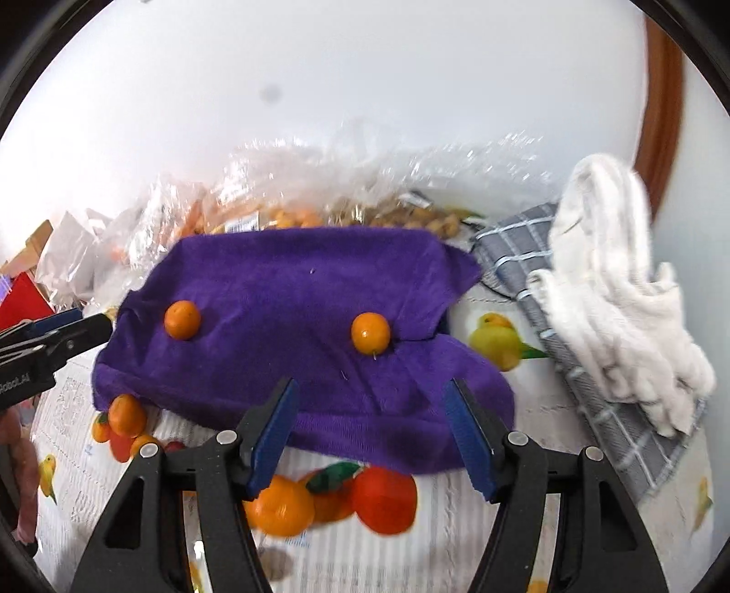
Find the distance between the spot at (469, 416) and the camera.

83 millimetres

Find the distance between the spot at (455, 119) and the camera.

304 millimetres

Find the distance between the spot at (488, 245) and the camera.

267 millimetres

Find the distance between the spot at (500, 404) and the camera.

158 millimetres

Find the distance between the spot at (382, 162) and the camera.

294 millimetres

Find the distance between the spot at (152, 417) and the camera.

185 millimetres

